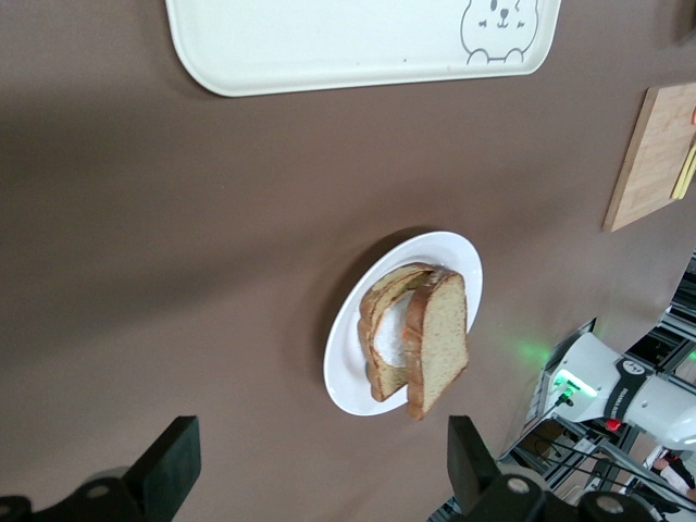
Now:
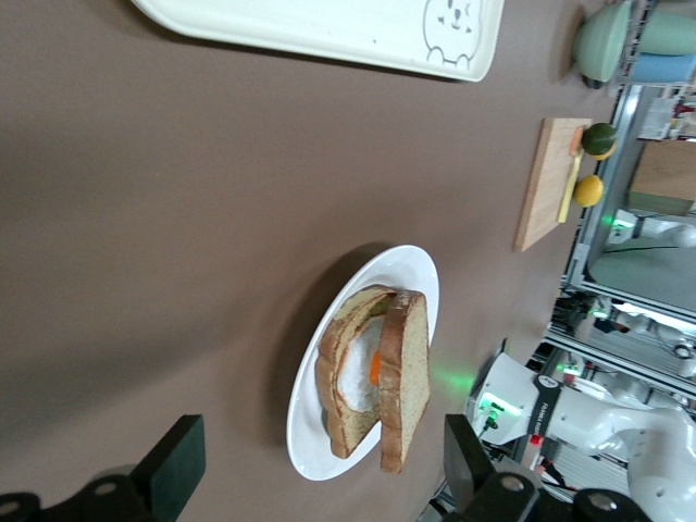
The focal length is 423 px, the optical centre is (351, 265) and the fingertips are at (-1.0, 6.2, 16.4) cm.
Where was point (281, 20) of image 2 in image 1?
[312, 65]
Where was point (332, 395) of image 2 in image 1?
[369, 350]
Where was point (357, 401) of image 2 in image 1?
[390, 358]
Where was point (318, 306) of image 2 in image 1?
[354, 278]
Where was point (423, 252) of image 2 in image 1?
[460, 238]
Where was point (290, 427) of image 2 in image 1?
[327, 369]
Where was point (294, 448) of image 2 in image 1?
[331, 385]
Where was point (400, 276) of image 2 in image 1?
[439, 257]
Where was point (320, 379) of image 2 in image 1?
[361, 336]
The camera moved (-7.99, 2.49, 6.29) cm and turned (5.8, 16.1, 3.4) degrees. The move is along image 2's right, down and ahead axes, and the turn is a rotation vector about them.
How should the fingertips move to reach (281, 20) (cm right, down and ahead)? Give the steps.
Same point in image 1: (312, 65)
Lens distortion: small
Without the rotation = (312, 65) rotated by (-5.8, -16.1, -3.4) degrees = (179, 110)
Shift in x = 179 - 281 = -102 px
Pixels from centre = 179 - 351 = -172 px
Depth = (focal length * move right - pixels from centre * move ahead) / shift = (423 * (-7.99) - (-172) * 6.29) / (-102) = (-3379.77 - (-1081.88)) / (-102) = -2297.89 / (-102) = 22.5 cm
Right of the camera ~ -3.8 cm
Down from the camera ~ -13.2 cm
Offset = (right, down, depth) - fingertips = (-3.8, -13.2, 22.5) - (-1.0, 6.2, 16.4) = (-2.8, -19.4, 6.1) cm
Between the fingers? no
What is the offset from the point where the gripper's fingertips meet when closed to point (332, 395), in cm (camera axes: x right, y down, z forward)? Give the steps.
Same point in image 1: (369, 350)
Lens distortion: small
Without the rotation = (369, 350) rotated by (-5.8, -16.1, -3.4) degrees = (254, 401)
Shift in x = 254 - 332 = -78 px
Pixels from centre = 254 - 351 = -97 px
Depth = (focal length * move right - pixels from centre * move ahead) / shift = (423 * (-7.99) - (-97) * 6.29) / (-78) = (-3379.77 - (-610.13)) / (-78) = -2769.64 / (-78) = 35.5 cm
Right of the camera = (x - centre x) * depth / focal length = (332 - 351) * 35.5 / 423 = -1.6 cm
Down from the camera = (y - centre y) * depth / focal length = (395 - 265) * 35.5 / 423 = 10.9 cm
Offset = (right, down, depth) - fingertips = (-1.6, 10.9, 35.5) - (-1.0, 6.2, 16.4) = (-0.6, 4.7, 19.1) cm
Between the fingers? no
